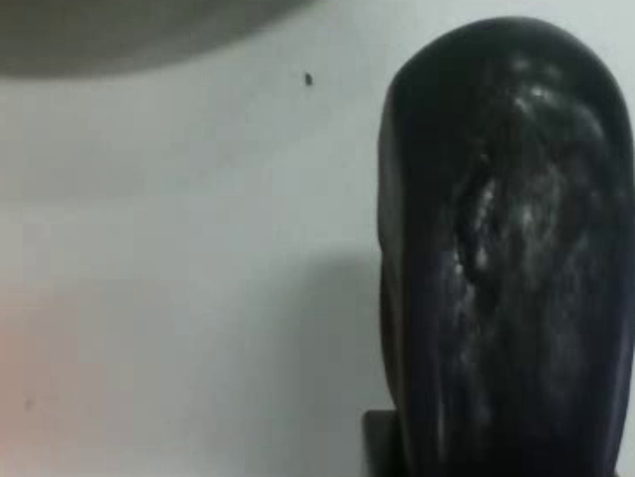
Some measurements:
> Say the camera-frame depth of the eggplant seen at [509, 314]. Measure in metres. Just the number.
0.131
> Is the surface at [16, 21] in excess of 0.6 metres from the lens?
No
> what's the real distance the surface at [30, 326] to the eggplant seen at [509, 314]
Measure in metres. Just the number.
0.135
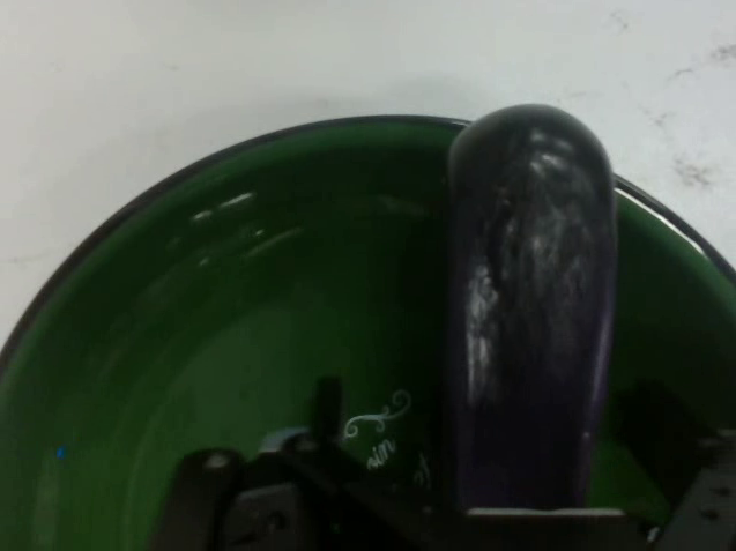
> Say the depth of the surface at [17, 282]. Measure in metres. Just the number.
0.232
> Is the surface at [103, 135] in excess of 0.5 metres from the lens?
No
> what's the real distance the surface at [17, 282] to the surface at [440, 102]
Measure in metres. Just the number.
0.151
